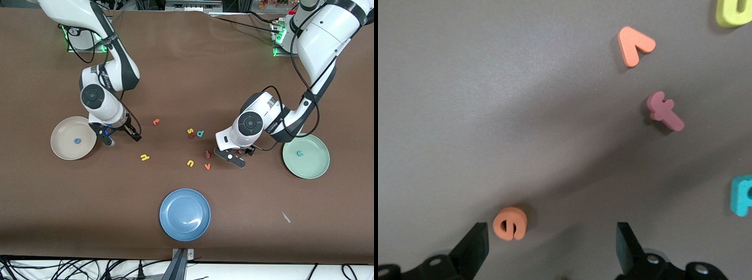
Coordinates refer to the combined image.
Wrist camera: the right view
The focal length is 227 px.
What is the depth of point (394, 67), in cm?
15.5
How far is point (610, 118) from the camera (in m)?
0.167
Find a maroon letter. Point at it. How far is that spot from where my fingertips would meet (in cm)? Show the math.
Where the fingertips would meet: pixel (552, 228), depth ≈ 16.4 cm
Maroon letter: pixel (664, 110), depth ≈ 16.1 cm
Forward = object depth − fingertip depth = 16.1 − 16.4 = -0.3 cm
Right of the fingertips ≈ 8.0 cm
Down from the fingertips ≈ -8.5 cm
Total distance = √(forward² + right² + down²) = √((-0.3)² + 8.0² + (-8.5)²) = 11.7 cm
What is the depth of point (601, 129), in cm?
16.9
